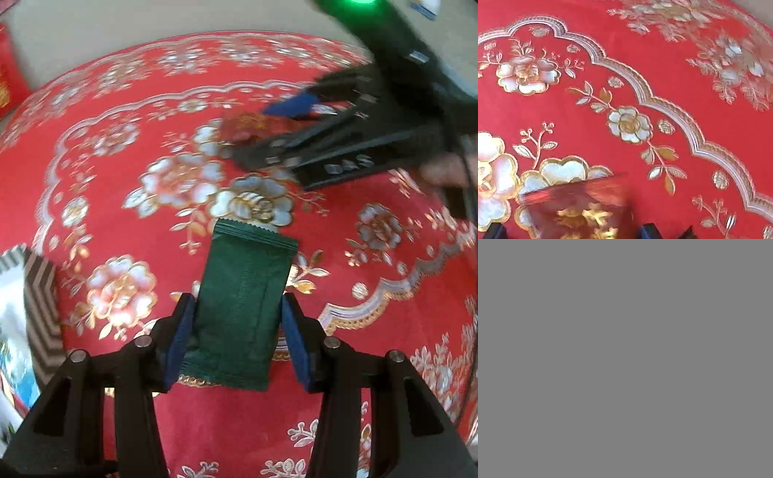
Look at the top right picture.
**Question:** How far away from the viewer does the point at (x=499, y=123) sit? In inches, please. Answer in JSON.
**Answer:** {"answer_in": 5.8}

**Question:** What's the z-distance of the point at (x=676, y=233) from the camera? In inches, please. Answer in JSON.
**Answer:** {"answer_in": 4.9}

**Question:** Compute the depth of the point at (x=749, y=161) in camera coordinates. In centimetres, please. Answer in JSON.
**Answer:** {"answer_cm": 16.6}

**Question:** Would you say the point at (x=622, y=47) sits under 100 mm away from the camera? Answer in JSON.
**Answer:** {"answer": false}

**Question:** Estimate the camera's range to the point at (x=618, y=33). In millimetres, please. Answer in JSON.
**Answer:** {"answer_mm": 236}

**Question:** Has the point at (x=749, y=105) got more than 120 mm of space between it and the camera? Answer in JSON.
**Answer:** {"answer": true}

